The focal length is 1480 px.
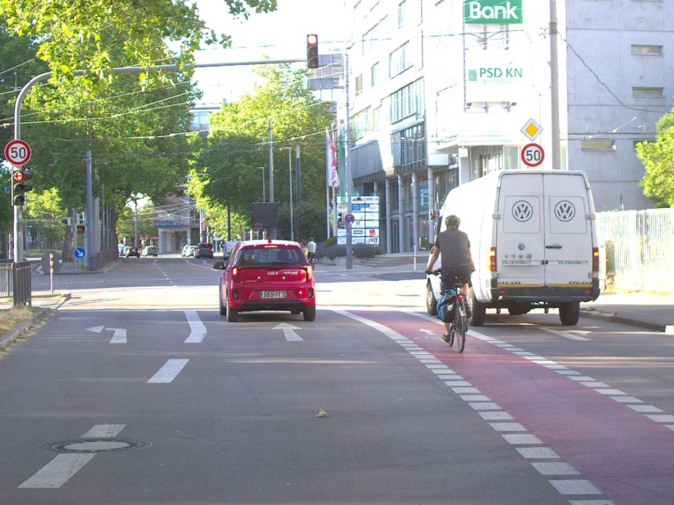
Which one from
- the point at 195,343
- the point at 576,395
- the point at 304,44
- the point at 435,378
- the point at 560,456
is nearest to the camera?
the point at 560,456

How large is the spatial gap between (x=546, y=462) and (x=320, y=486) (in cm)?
177

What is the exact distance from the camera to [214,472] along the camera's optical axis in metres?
9.54

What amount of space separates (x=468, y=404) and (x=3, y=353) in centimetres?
760

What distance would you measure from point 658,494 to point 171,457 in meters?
3.38

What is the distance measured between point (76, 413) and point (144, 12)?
11896 millimetres

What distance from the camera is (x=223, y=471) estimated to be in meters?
9.54

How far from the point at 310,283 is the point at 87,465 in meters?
16.8

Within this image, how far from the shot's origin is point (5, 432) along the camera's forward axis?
37.7 ft

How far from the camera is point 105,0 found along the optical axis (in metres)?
23.9

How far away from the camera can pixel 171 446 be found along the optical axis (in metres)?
10.5

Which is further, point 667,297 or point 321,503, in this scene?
point 667,297

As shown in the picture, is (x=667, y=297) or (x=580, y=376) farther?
(x=667, y=297)

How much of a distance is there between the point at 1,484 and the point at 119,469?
34.0 inches

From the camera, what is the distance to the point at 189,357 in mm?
18464

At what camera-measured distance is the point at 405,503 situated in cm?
841

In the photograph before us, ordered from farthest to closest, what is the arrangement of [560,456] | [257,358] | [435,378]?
1. [257,358]
2. [435,378]
3. [560,456]

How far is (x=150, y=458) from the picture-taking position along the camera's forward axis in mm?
10045

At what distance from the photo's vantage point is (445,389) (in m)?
14.4

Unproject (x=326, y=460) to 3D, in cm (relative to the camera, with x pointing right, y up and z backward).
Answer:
(-7, -140, -996)

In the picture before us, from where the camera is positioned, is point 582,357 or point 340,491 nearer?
point 340,491

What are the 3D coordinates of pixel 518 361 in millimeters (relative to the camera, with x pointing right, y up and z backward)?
(2189, -1304, -17805)

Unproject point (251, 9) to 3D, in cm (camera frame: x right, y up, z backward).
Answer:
(-125, 350, -2141)
